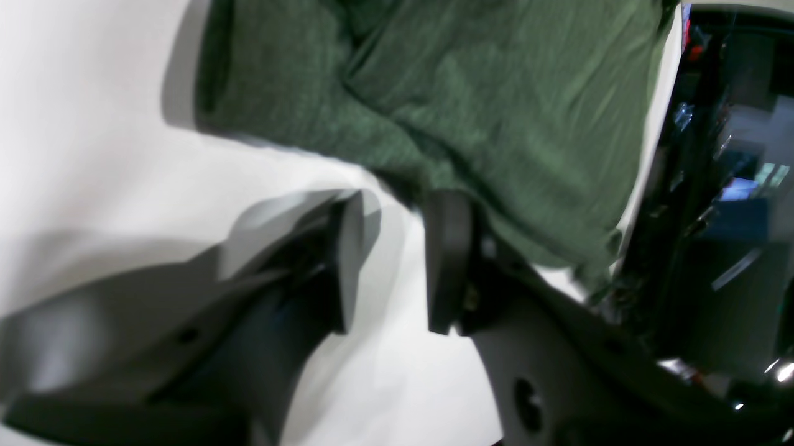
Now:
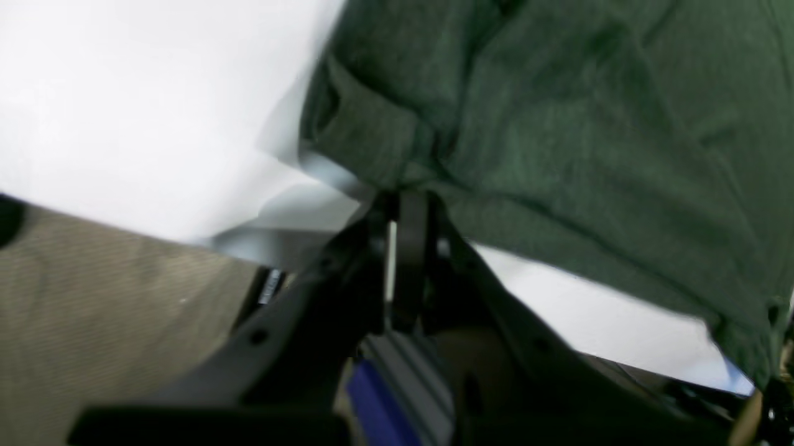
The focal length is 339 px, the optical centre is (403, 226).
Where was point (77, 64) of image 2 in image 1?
out of view
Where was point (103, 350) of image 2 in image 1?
out of view
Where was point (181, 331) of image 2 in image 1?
out of view
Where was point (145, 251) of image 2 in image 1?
out of view
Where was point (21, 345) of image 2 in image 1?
out of view
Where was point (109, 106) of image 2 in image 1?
out of view
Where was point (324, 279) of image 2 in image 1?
on the gripper
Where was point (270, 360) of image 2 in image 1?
on the gripper
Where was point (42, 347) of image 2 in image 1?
out of view
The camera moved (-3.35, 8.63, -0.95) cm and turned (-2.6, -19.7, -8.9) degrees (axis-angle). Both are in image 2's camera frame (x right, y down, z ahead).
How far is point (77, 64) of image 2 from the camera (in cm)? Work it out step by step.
In image 1: out of view, so can't triangulate
Estimated depth ≈ 8.1 cm
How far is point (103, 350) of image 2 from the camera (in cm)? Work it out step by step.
In image 1: out of view, so can't triangulate
Estimated depth ≈ 71.1 cm
